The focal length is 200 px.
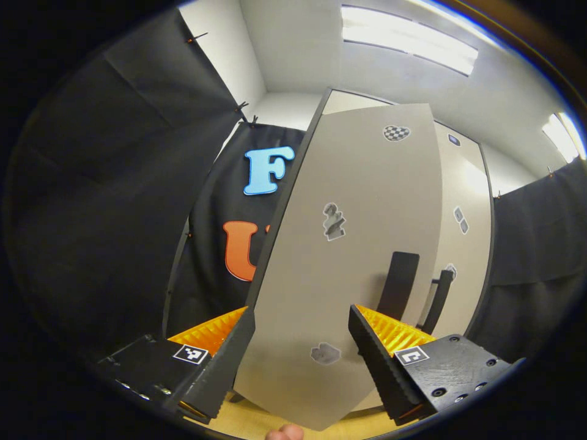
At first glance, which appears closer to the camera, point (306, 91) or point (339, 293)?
point (339, 293)

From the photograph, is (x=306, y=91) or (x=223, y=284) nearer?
(x=223, y=284)

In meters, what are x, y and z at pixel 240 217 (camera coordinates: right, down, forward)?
(-0.258, -0.016, 0.927)

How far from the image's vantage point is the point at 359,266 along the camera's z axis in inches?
9.15

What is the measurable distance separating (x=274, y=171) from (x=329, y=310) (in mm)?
929

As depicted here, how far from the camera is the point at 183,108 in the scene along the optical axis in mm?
609

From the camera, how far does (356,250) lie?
241 millimetres

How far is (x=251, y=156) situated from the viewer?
103.4 centimetres

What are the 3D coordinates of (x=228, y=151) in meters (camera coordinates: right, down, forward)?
(-0.373, -0.438, 1.010)

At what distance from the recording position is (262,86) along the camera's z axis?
1.780m

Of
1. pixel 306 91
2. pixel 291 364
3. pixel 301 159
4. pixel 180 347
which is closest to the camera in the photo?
pixel 180 347

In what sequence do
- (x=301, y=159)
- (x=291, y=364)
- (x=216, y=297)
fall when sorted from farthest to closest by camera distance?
(x=216, y=297), (x=301, y=159), (x=291, y=364)

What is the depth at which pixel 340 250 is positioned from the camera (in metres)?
0.252

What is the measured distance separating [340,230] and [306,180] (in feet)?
0.381

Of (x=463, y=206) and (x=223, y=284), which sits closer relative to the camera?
(x=463, y=206)

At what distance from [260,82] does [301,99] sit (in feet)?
1.828

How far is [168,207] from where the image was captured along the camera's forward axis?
0.712 metres

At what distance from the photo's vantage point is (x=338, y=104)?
428 mm

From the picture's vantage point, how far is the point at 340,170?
0.293 meters

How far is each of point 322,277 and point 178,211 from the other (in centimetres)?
78.5

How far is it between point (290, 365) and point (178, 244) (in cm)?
80.7

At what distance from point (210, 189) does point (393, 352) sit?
101.5cm

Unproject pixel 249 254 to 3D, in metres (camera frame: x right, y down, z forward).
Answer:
(-0.207, 0.181, 0.878)
